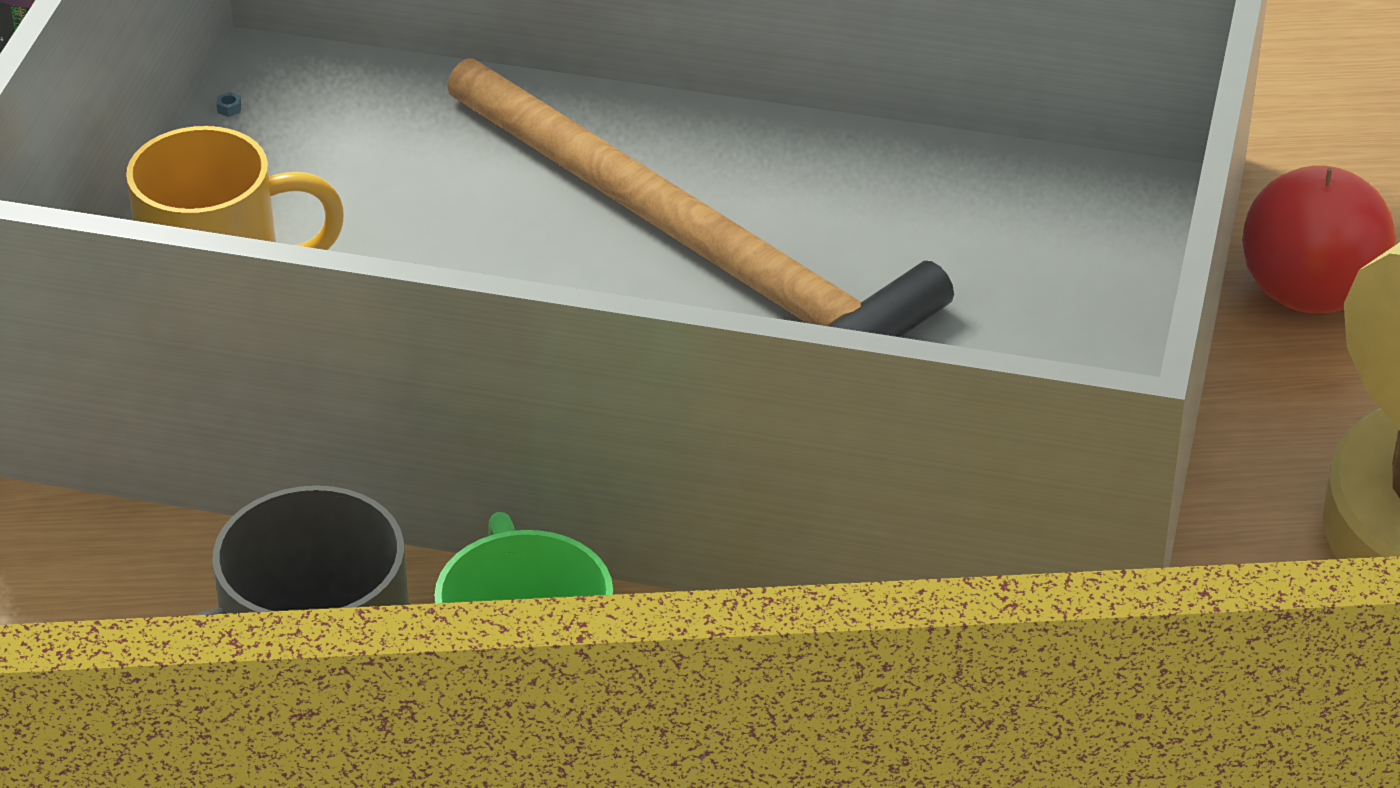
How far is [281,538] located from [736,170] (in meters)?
0.44

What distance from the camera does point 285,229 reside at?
1833 millimetres

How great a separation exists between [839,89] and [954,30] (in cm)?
8.1

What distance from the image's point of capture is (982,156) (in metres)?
1.88

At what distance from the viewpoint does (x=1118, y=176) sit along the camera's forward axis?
1.87 meters

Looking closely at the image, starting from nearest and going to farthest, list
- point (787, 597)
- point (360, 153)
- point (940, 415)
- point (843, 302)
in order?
1. point (787, 597)
2. point (940, 415)
3. point (843, 302)
4. point (360, 153)

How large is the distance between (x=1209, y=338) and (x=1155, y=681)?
0.71m

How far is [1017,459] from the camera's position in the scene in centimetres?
152.6

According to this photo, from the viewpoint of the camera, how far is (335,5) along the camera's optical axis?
194.6 centimetres

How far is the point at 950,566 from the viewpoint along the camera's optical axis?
158.0cm

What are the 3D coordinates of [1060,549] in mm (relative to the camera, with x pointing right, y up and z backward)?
(166, -71, -1557)

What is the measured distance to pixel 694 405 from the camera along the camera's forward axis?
61.04 inches

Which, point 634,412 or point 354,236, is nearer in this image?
point 634,412

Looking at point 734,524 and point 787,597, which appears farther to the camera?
point 734,524

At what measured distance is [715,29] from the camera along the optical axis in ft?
6.21

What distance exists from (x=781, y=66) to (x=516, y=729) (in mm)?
924

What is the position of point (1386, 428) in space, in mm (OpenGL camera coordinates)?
(337, -17, -1667)
